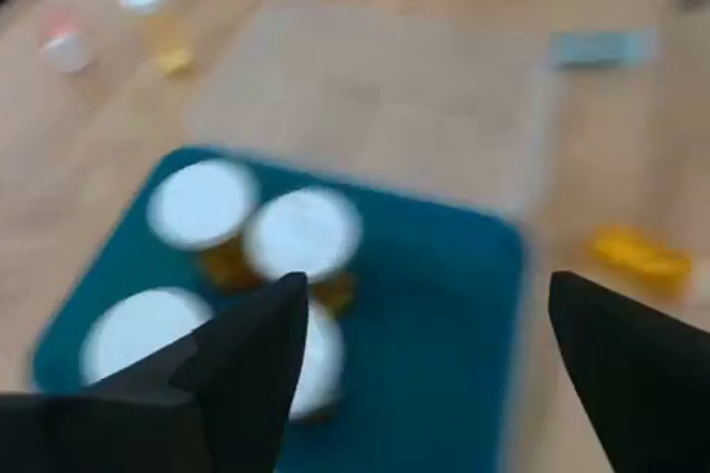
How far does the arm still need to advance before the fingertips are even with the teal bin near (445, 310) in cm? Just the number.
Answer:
13
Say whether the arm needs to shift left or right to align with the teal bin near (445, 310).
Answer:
right
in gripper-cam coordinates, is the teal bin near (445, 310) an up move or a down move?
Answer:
down
